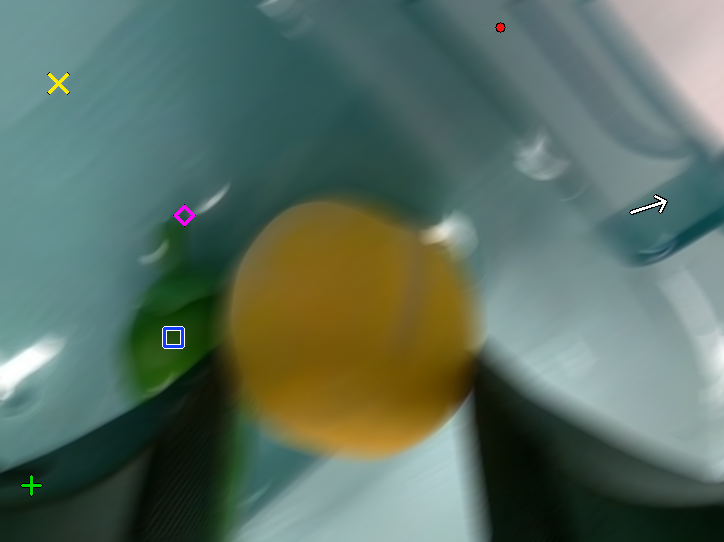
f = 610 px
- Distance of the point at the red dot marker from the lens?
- Looks like 14.7 centimetres.
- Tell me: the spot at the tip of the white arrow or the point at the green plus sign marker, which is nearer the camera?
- the point at the green plus sign marker
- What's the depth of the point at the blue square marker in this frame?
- About 15.2 centimetres.
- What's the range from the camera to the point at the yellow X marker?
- Roughly 14.8 centimetres from the viewpoint.
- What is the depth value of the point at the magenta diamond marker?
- Approximately 16.7 centimetres.
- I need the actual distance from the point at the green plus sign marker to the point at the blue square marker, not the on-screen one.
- About 8.7 centimetres.
